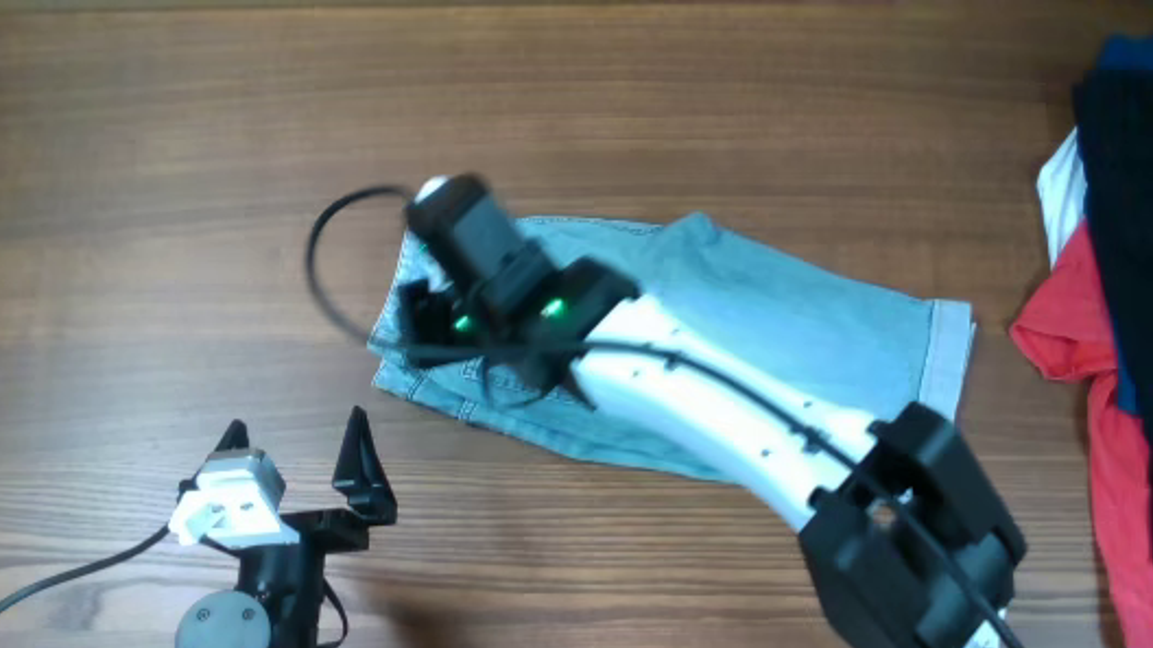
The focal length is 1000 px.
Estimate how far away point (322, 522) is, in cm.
67.9
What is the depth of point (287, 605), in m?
0.67
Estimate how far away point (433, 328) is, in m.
0.73
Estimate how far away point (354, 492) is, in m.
0.69
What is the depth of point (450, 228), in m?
0.60
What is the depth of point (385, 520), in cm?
73.7
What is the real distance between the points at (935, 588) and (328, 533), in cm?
40.7
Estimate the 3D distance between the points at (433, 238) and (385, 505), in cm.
20.8
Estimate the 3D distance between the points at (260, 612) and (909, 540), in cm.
37.5
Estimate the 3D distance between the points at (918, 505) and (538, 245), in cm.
27.7
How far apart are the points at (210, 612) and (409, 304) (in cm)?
24.9
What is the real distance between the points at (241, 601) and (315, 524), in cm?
9.0
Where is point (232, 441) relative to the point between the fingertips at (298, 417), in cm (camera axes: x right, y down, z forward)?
-4.8, 1.8, -0.5
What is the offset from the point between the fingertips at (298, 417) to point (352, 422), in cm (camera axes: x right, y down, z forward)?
4.8, 0.3, -2.6
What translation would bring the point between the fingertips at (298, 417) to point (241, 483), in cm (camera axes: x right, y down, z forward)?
-4.5, 5.0, 0.4
